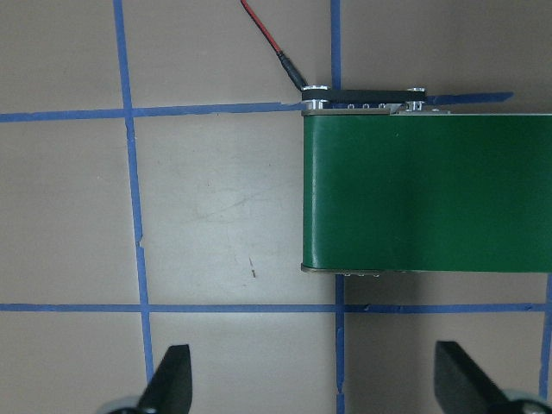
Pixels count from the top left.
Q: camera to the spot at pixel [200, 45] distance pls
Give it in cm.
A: 44 cm.
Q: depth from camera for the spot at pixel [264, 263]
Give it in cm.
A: 48 cm.
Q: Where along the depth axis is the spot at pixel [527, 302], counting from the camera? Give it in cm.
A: 46 cm.
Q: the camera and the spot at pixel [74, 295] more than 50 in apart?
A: No.
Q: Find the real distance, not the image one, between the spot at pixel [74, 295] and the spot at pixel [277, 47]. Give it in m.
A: 0.39 m.
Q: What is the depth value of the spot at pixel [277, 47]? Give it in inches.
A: 17 in.
